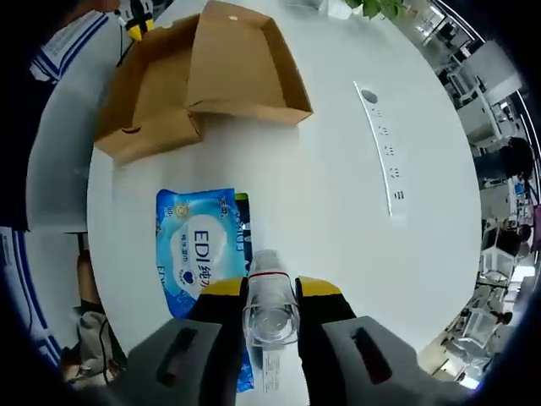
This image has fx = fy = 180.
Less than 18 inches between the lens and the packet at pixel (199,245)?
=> yes
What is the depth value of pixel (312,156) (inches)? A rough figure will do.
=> 10 inches
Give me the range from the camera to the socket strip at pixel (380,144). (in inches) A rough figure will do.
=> 11 inches
